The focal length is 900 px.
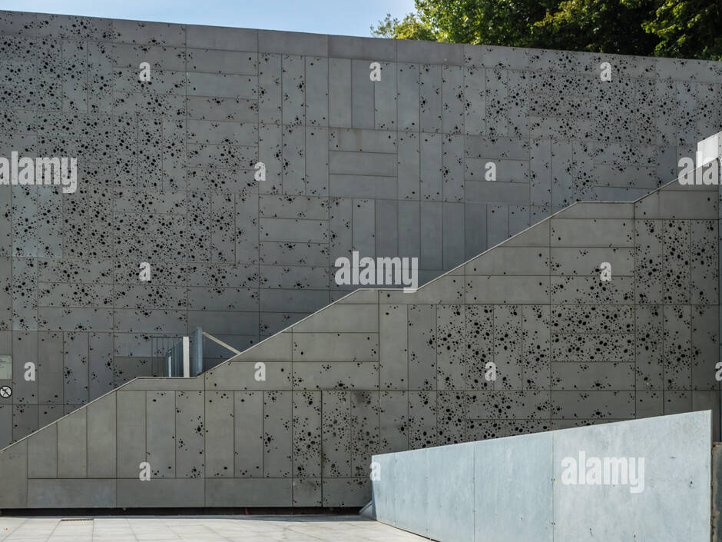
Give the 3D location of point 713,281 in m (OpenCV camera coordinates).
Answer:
(7.81, 0.24, 19.94)

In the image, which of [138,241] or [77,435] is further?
[138,241]

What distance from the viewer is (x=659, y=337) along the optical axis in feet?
65.0

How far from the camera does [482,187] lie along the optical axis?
23183mm

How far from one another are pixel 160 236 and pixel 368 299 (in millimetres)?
5618

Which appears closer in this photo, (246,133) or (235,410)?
(235,410)

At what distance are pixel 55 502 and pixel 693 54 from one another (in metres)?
26.2

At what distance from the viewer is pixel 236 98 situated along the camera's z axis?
2245cm

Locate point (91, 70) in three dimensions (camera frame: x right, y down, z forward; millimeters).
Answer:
(-6440, -4790, 21986)

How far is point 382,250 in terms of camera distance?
22629 mm

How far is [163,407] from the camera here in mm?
18722

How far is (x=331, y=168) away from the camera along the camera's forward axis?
74.0 ft

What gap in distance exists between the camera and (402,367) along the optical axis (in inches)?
765

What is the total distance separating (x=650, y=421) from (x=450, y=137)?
1657 cm

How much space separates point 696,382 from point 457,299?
5601 mm

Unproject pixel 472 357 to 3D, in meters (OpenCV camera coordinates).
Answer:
(2.43, 1.87, 19.54)

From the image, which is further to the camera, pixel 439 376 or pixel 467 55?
pixel 467 55

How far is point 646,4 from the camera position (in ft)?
110

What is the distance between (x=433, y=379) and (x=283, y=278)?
4.90 metres

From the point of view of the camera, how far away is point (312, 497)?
19150mm

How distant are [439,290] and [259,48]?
7.85 m
